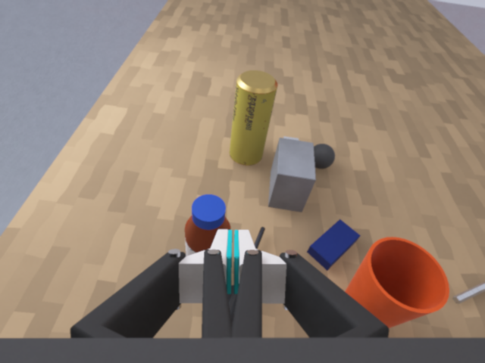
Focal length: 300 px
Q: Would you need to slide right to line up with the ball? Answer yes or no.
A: yes
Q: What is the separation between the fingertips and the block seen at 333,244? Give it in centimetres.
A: Straight-line range from the fingertips to the block seen at 333,244: 24.9 cm.
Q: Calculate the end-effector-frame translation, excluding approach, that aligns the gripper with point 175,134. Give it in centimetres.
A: The lateral and vertical move bringing the gripper in line with point 175,134 is 9.7 cm to the left and 4.0 cm up.
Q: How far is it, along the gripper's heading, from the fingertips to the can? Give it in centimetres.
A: The remaining forward travel before the fingers are even with the can is 26.0 cm.
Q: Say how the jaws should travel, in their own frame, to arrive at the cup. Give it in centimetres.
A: The hand-frame displacement from the fingertips to the cup is 16.8 cm to the right, 9.8 cm down and 13.3 cm forward.
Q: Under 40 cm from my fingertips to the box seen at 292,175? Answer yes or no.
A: yes
